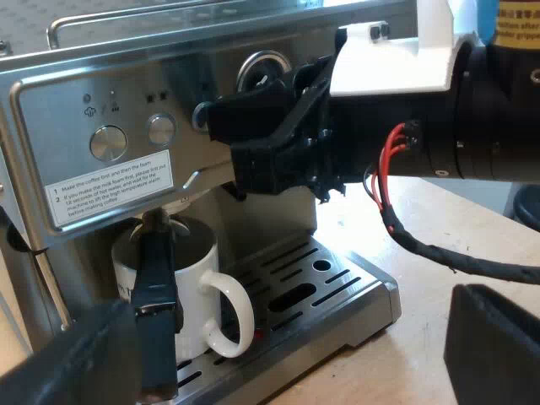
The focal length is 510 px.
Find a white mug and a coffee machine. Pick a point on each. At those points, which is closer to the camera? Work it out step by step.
White mug: at (201, 282), depth: about 38.5 cm
Coffee machine: at (105, 92), depth: about 25.4 cm
Compare the depths: 25.4 < 38.5
Answer: coffee machine
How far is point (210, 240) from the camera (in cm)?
40.7
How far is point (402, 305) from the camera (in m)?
0.57
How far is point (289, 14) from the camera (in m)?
0.31
